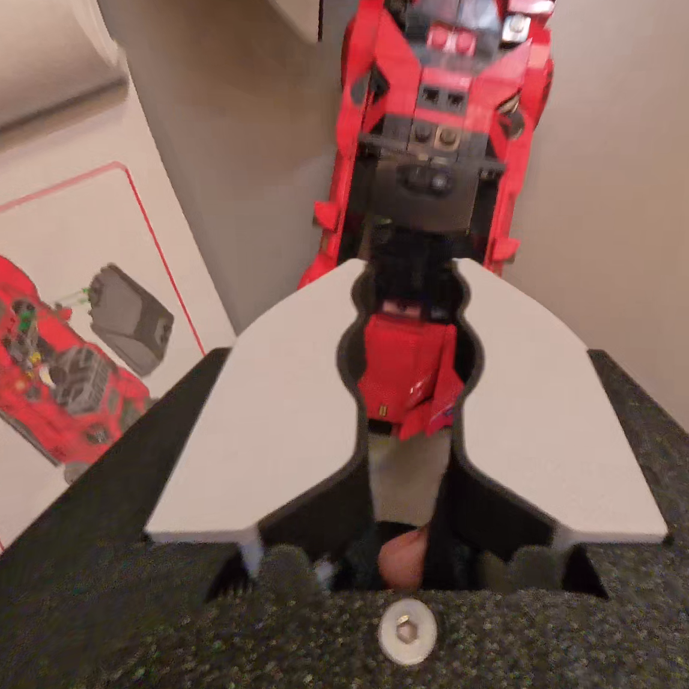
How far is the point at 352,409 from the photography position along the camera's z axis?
84 mm

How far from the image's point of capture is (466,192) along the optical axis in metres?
0.14

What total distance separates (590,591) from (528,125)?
0.14 metres

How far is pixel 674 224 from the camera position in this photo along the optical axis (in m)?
0.17

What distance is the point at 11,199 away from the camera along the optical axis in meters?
0.20

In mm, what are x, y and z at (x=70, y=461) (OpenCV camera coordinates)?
(-100, 42, 207)

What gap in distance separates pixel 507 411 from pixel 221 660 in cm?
5.1

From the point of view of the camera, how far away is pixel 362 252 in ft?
0.52

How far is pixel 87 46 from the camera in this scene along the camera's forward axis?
0.552ft

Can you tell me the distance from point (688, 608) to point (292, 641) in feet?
0.15

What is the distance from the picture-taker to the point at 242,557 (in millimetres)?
68

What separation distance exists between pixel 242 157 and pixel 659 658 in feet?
0.62

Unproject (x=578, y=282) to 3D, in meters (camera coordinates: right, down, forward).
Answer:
(0.092, -0.025, 0.176)

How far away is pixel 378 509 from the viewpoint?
196 mm

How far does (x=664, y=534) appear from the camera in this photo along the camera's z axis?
6.0 centimetres

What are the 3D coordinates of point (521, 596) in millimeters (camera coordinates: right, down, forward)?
(20, 27, 53)

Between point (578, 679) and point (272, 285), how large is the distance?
0.16 metres
